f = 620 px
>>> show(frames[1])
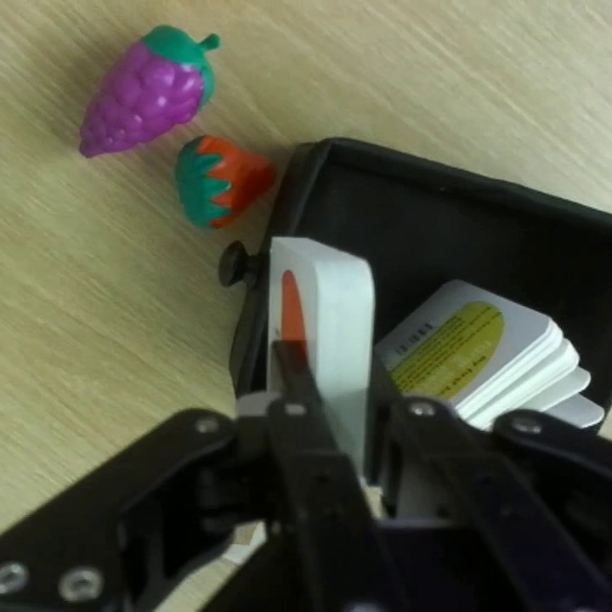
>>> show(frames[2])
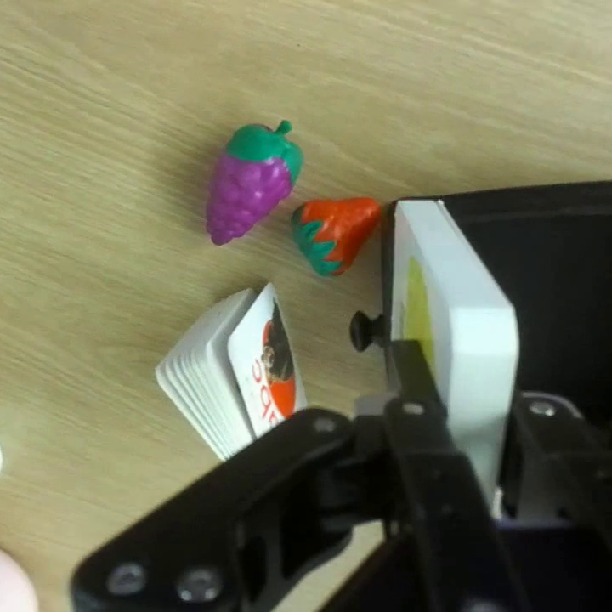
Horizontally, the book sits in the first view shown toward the right.
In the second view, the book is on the right.
